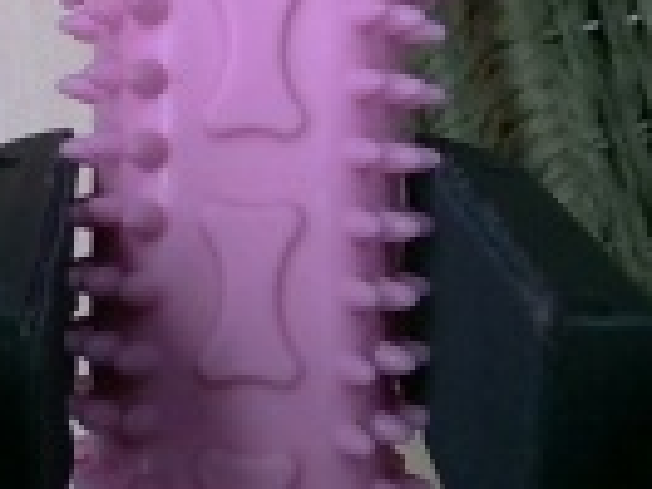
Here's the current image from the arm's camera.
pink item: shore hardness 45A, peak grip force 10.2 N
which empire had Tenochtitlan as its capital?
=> the Aztec Empire
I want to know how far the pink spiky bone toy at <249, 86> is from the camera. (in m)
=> 0.075
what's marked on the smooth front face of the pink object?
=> It has a column of outlined shapes with narrow waists and flared ends.
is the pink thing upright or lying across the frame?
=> It runs upright, from the top of the frame to the bottom.
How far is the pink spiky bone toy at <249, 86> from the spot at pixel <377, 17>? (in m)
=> 0.010
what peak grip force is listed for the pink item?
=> 10.2 N
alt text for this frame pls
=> Close-up of a pink spiky object between two dark gripper jaws.
